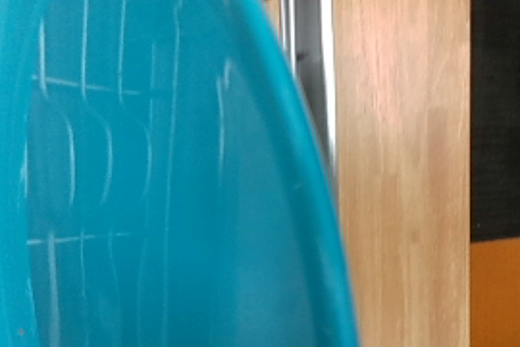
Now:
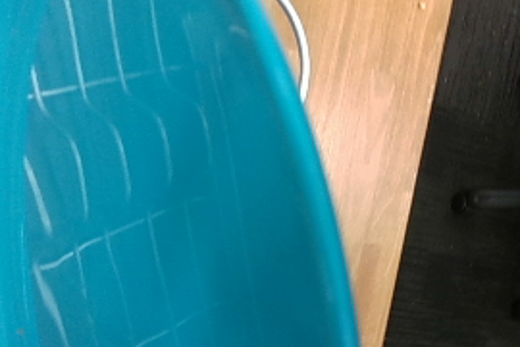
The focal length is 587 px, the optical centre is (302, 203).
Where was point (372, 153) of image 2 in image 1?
[417, 11]
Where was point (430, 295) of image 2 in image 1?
[516, 172]
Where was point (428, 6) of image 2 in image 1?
out of view
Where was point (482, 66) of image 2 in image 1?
out of view
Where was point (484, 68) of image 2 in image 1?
out of view
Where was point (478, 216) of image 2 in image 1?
out of view
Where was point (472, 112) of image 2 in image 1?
out of view
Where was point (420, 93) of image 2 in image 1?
out of view
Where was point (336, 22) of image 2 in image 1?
out of view
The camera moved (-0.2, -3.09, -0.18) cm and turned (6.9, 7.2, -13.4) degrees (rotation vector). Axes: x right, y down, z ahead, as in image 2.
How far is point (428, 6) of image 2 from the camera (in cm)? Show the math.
Same point in image 1: out of view, so can't triangulate
Depth ≈ 45.9 cm
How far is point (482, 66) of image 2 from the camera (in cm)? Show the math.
Same point in image 1: out of view, so can't triangulate
Depth ≈ 145.1 cm
